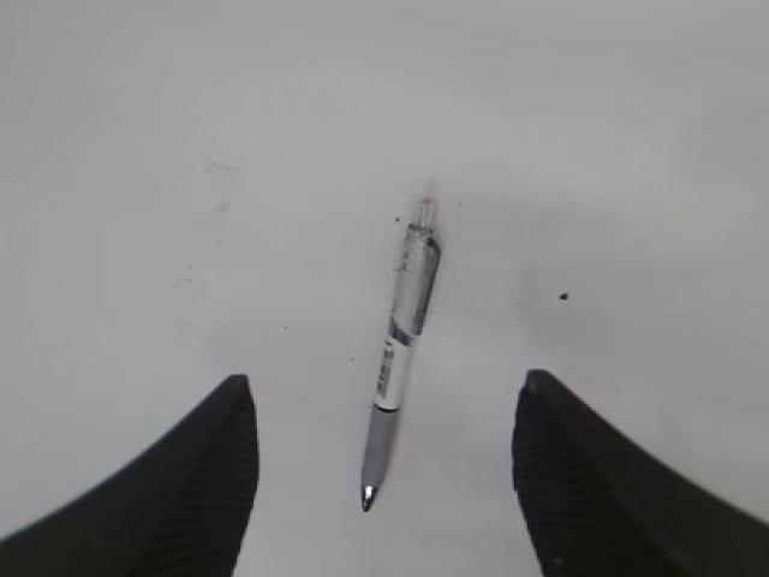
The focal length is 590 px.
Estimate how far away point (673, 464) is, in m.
0.255
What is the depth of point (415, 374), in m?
0.267
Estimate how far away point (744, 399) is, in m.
0.244
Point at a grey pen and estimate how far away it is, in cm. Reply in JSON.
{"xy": [421, 261], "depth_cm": 24.6}
